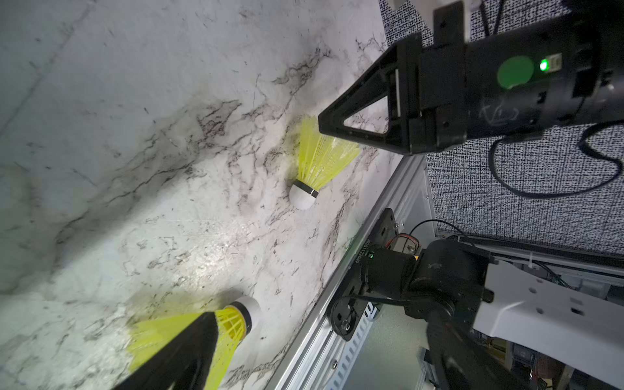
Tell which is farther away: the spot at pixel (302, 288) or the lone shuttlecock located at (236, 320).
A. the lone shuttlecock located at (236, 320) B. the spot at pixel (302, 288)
B
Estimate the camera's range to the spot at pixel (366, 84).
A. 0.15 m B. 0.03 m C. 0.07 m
A
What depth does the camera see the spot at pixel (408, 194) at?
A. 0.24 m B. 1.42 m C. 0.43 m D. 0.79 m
C
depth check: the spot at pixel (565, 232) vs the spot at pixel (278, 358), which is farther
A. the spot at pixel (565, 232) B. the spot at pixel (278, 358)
A
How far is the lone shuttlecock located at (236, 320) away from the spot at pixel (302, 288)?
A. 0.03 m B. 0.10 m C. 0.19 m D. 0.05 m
B
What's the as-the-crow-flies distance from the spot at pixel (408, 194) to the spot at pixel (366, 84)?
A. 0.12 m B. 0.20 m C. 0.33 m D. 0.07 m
C
